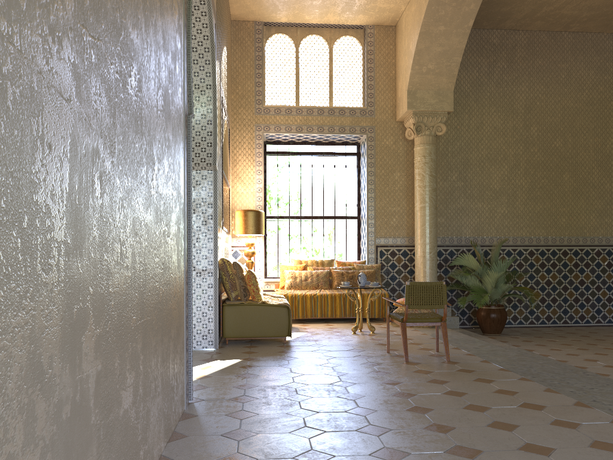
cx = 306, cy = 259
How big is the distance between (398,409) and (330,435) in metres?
1.08

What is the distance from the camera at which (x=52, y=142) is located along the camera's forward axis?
202 cm

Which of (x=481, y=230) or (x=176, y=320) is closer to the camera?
(x=176, y=320)

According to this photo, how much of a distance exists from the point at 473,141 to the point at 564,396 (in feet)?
33.6

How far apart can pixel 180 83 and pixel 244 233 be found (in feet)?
26.0

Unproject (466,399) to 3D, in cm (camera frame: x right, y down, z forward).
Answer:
(176, 153, 582)

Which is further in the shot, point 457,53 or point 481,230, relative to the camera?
point 481,230

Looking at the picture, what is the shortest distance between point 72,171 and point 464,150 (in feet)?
45.5

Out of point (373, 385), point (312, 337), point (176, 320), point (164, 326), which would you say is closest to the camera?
point (164, 326)

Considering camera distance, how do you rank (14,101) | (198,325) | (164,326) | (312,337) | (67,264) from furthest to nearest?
(312,337) → (198,325) → (164,326) → (67,264) → (14,101)

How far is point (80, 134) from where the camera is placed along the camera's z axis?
2332 mm

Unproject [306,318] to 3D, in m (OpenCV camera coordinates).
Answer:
(0.01, 1.45, 13.11)

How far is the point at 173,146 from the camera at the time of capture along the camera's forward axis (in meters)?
4.83

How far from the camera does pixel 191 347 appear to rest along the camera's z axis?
18.8ft

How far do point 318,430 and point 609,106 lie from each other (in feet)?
48.1

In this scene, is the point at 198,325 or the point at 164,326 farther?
the point at 198,325

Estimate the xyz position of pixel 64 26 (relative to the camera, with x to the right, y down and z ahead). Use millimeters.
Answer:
(-981, -945, 2152)

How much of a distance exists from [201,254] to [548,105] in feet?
36.9

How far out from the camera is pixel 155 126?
399cm

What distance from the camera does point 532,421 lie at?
16.4 ft

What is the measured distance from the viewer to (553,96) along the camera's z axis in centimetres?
1495

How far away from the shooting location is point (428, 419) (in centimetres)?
508

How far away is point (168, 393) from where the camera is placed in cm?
450
